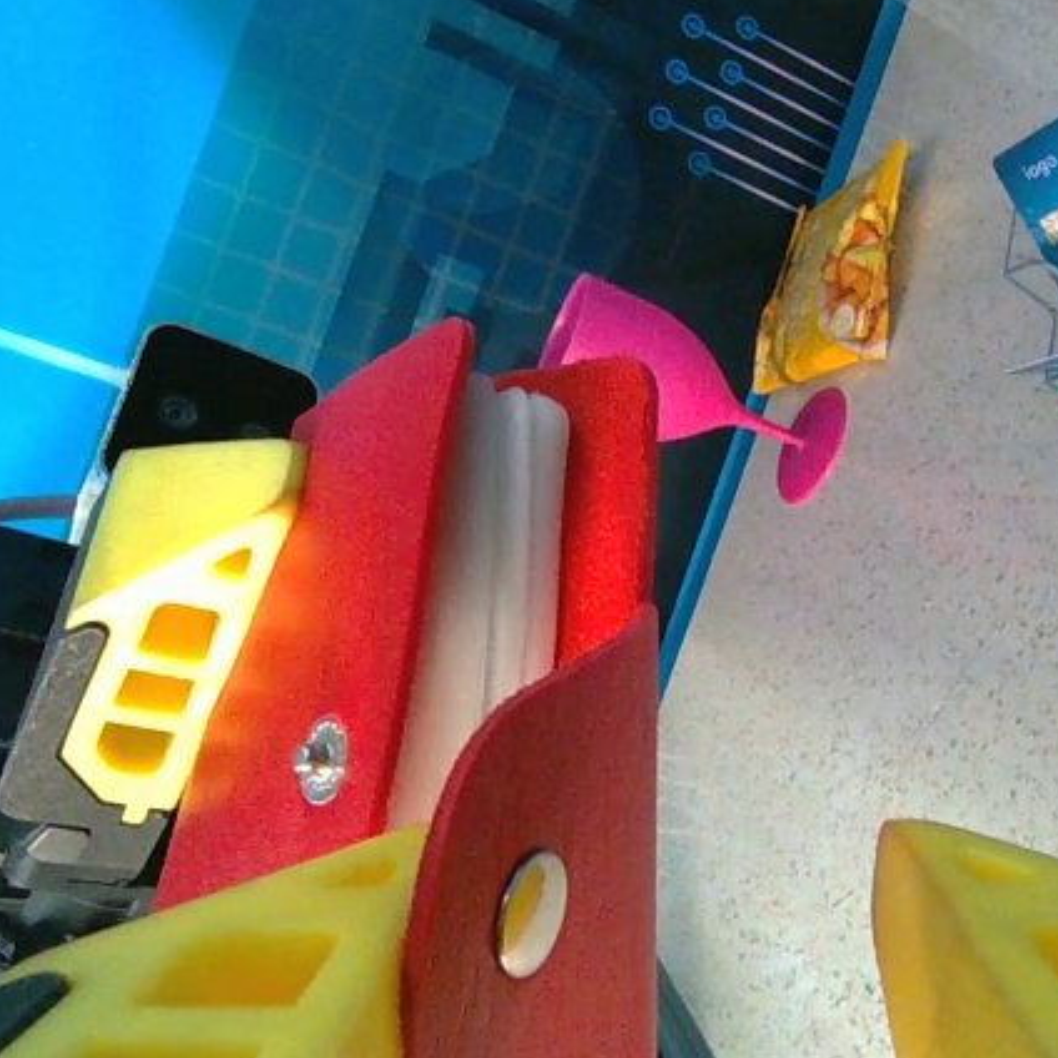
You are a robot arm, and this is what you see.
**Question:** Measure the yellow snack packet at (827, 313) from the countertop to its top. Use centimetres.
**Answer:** It's 3.3 centimeters tall.

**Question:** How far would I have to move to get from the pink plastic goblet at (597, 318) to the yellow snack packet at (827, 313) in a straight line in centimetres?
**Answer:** Best guess: 14.4 centimeters.

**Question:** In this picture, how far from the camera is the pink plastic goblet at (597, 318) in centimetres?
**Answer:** I'd estimate 52.2 centimeters.

